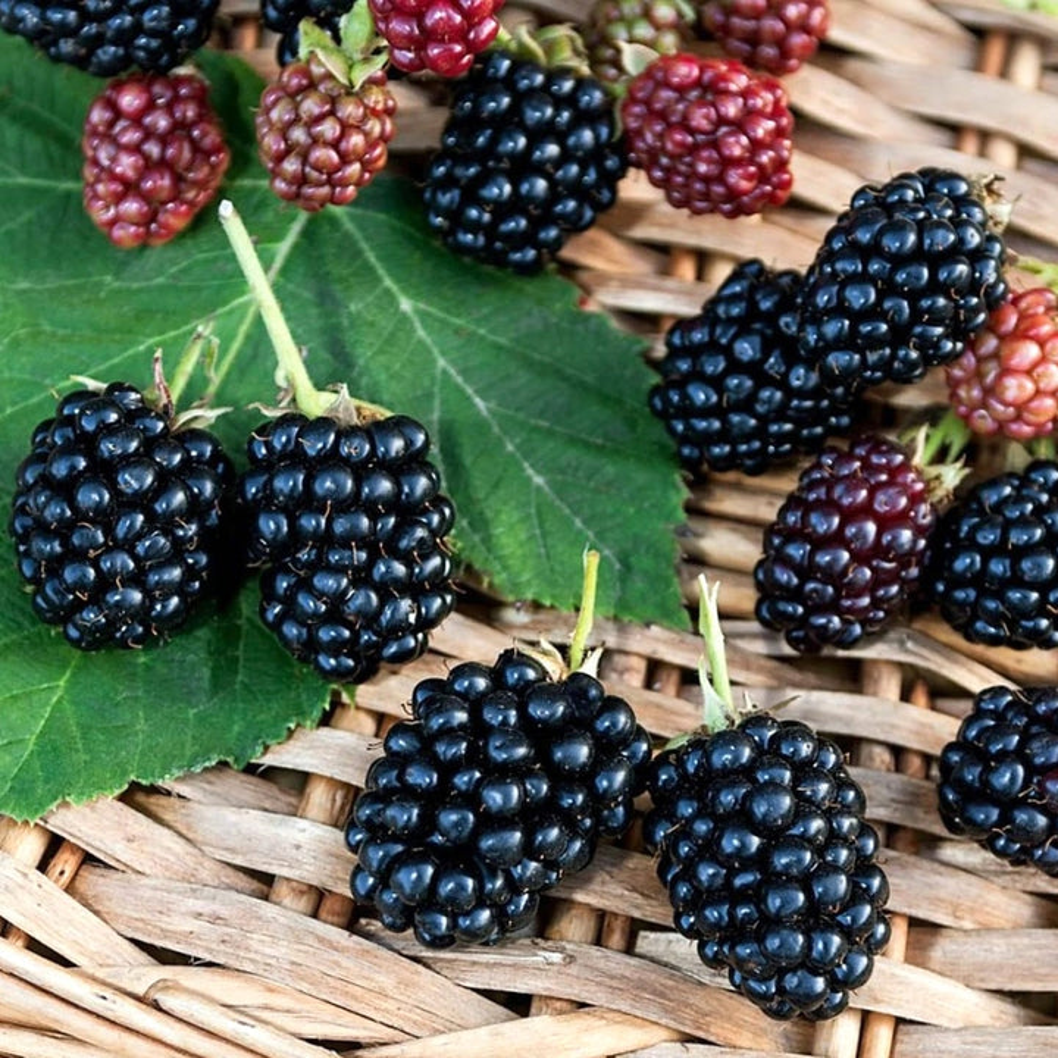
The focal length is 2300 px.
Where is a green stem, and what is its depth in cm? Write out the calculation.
Location: (274, 316)
Edges: (224, 202), (315, 416)
Size in pixels = √((315 - 224)² + (416 - 202)²) = 233 px
True size ≈ 2.2 cm
Distance from the camera = focal length × true size / size in pixels = 2300 × 2.2 / 233 = 21.7 cm
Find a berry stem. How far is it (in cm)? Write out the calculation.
Location: (585, 610)
Edges: (575, 670), (594, 550)
Size in pixels = √((594 - 575)² + (670 - 550)²) = 121 px
True size ≈ 1.1 cm
Distance from the camera = focal length × true size / size in pixels = 2300 × 1.1 / 121 = 20.9 cm
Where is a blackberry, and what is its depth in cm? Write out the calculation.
Location: (492, 797)
Edges: (375, 908), (604, 691)
Size in pixels = √((604 - 375)² + (908 - 691)²) = 315 px
True size ≈ 2.8 cm
Distance from the camera = focal length × true size / size in pixels = 2300 × 2.8 / 315 = 20.4 cm
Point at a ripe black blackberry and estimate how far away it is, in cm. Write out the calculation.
Location: (767, 853)
Edges: (703, 591), (829, 1017)
Size in pixels = √((829 - 703)² + (1017 - 591)²) = 444 px
True size ≈ 3.9 cm
Distance from the camera = focal length × true size / size in pixels = 2300 × 3.9 / 444 = 20.2 cm
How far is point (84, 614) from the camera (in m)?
0.216
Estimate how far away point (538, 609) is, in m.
0.239
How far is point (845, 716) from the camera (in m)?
0.231
